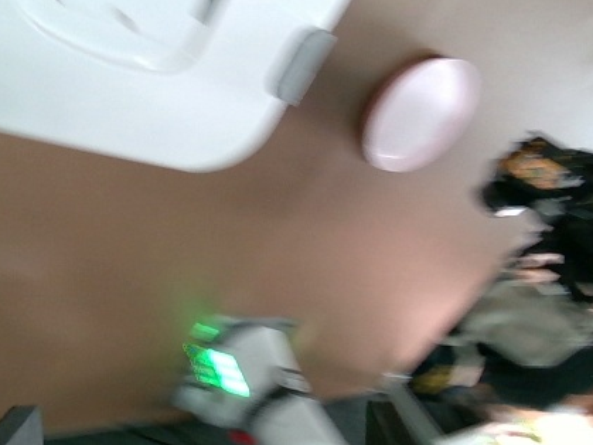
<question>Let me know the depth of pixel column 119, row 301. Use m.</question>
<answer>0.746 meters</answer>
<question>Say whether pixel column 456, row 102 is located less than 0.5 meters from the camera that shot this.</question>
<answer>No</answer>
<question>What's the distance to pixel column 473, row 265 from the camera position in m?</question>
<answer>1.297 meters</answer>
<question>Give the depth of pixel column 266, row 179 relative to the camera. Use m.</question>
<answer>0.744 meters</answer>
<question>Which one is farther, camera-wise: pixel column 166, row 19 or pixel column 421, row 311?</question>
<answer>Pixel column 421, row 311</answer>
